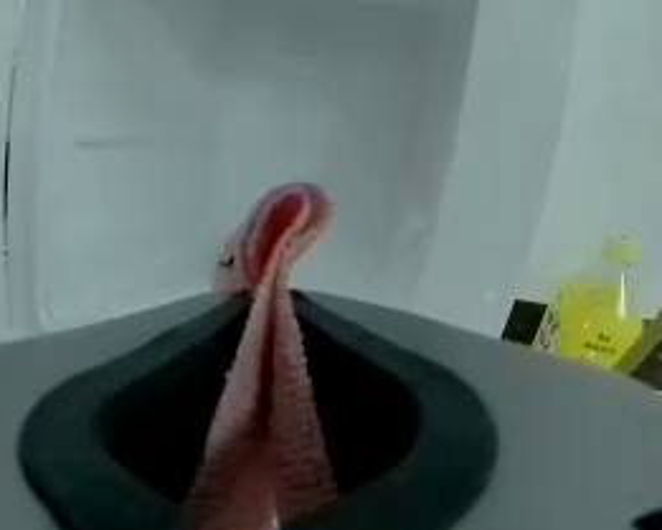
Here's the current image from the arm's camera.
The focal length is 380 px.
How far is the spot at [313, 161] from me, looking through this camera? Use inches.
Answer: I'd estimate 12.6 in.
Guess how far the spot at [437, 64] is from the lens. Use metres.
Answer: About 0.260 m.
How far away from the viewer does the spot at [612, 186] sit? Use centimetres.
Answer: I'd estimate 35.0 cm.
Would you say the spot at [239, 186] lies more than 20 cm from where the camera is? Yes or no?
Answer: yes
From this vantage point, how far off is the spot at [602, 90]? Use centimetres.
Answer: I'd say 31.6 cm.
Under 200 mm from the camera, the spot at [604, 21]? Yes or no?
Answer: no
